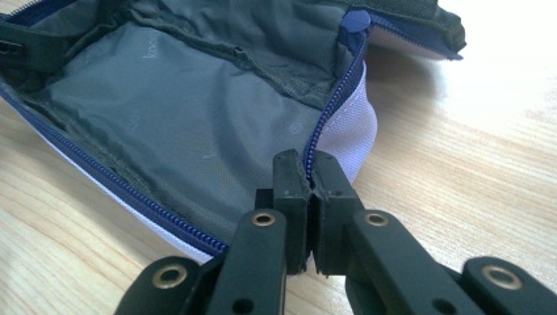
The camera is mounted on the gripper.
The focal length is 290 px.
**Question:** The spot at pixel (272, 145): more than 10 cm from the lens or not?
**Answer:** Yes.

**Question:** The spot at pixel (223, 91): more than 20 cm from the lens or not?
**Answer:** No.

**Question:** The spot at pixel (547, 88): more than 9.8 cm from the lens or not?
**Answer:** Yes.

